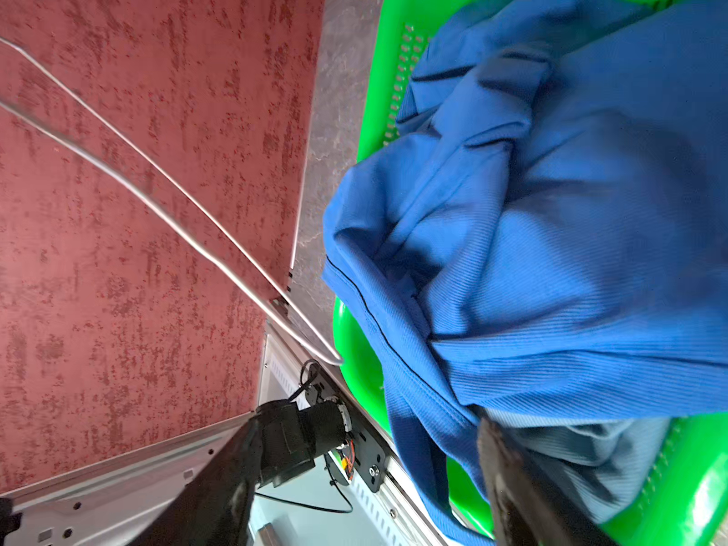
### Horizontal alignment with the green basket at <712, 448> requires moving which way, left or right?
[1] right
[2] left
[1]

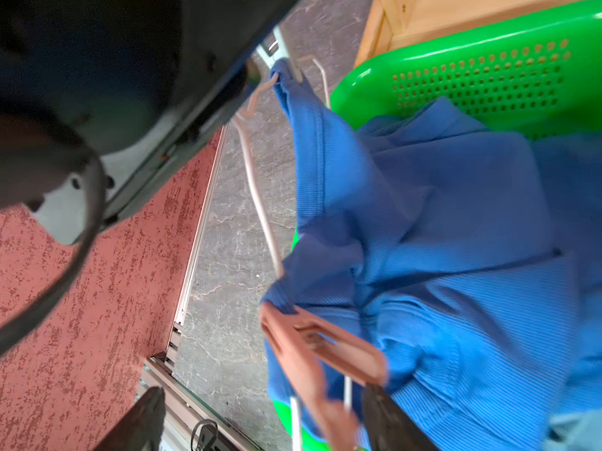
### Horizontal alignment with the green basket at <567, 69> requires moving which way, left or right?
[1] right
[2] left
[1]

